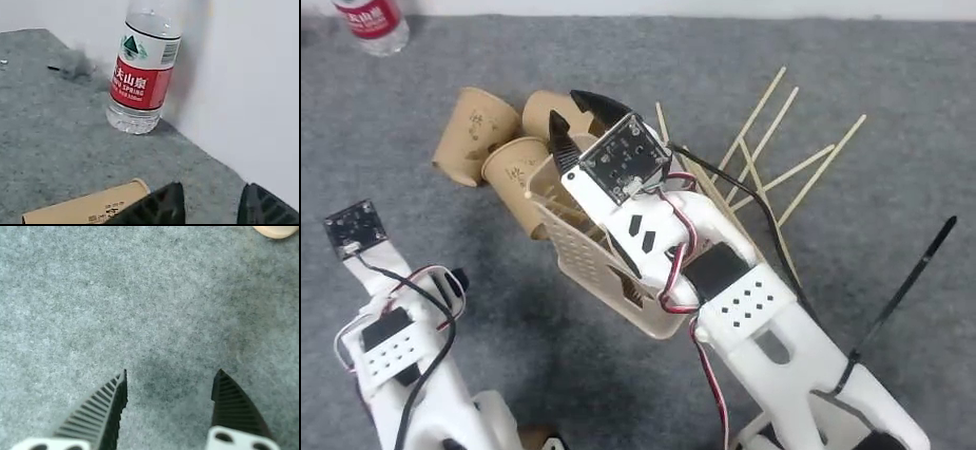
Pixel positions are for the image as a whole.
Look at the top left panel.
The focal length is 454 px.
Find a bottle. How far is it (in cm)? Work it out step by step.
Location: (145, 44)
Opposite edges: (125, 24), (181, 37)
Span in pixels = sqrt((181 - 125)^2 + (37 - 24)^2) = 57 px
Actual span: about 6.4 cm
Depth = focal length * actual span / span in pixels = 454 * 6.4 / 57 = 51.0 cm
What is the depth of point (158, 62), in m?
0.518
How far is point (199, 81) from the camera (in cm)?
56.4
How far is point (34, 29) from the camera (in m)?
0.726
